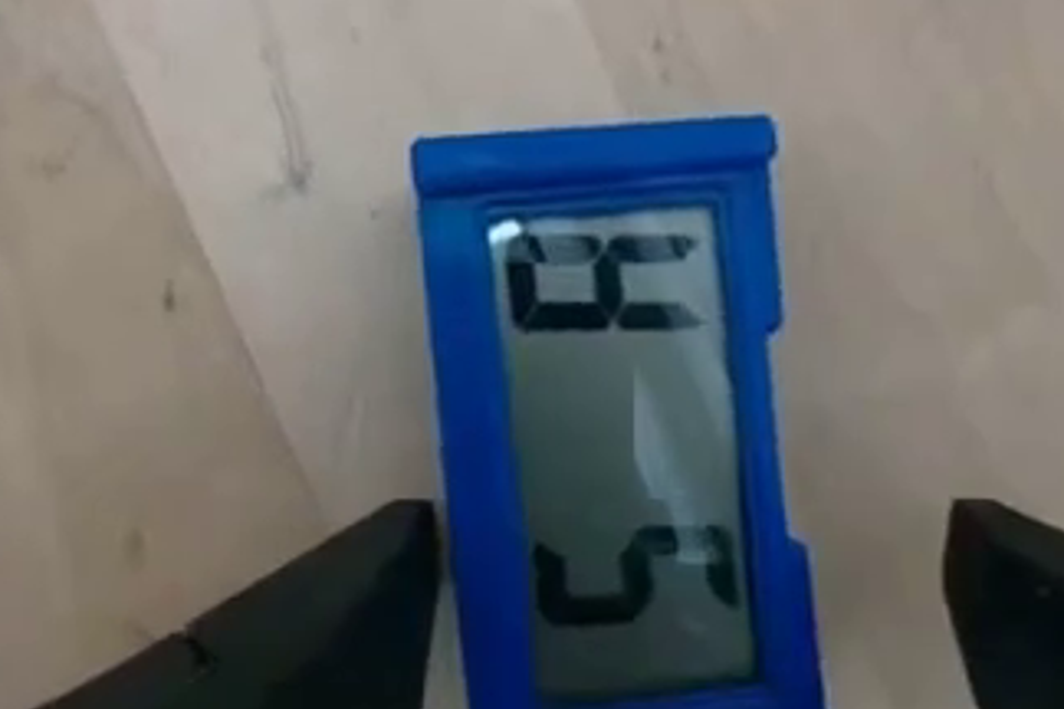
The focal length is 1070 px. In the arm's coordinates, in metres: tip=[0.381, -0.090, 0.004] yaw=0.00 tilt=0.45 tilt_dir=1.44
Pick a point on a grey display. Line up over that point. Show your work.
Grey display: at (605, 277)
Spot straight below the gripper: (688, 540)
Error right in the image: about -0.010 m
Error up in the image: about 0.025 m
Image right, in the arm's axes = (cos(yaw), sin(yaw)) = (cos(0.00), sin(0.00)) = (1.000, 0.000)
Image up, in the arm's axes = (-sin(yaw), cos(yaw)) = (0.000, 1.000)
Move = error right * image right + error up * image up = -0.010 * (1.000, 0.000) + 0.025 * (0.000, 1.000) = (-0.010, 0.025) m
Target = tip + move = (0.381, -0.090) + (-0.010, 0.025) = (0.371, -0.065) m
Distance to move = sqrt((-0.010)^2 + 0.025^2) = 0.027 m
Lined up before the move (within 0.02 m)? 0.027 >= 0.02, so no
